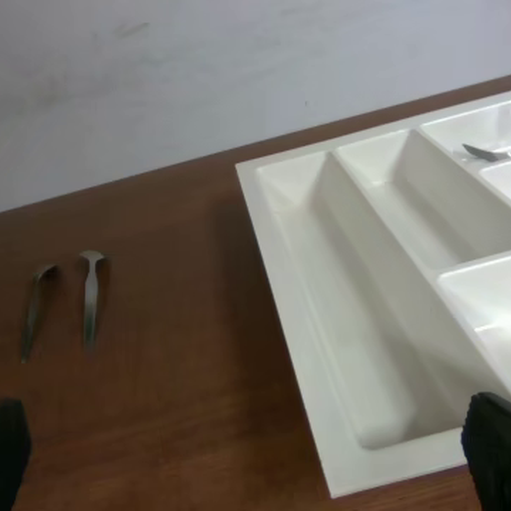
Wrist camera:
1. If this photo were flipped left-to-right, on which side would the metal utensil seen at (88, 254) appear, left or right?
right
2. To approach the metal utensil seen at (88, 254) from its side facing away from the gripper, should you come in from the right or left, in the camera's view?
left
